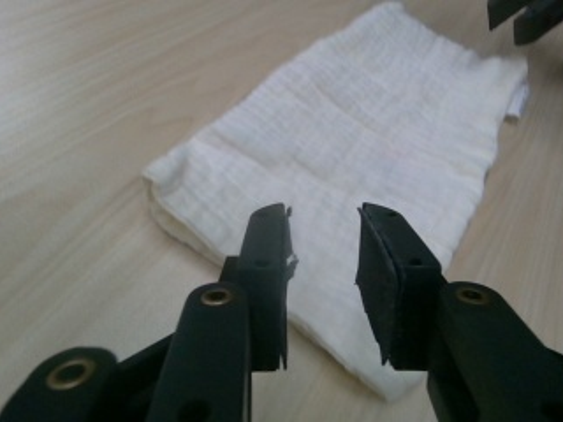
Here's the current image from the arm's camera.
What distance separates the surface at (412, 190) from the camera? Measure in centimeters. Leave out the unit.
22
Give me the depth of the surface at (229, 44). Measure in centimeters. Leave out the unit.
27
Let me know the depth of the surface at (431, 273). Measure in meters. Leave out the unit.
0.07
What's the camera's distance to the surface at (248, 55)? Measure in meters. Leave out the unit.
0.27
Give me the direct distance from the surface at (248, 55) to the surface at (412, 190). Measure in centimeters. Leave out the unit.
15
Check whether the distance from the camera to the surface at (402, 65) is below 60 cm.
yes
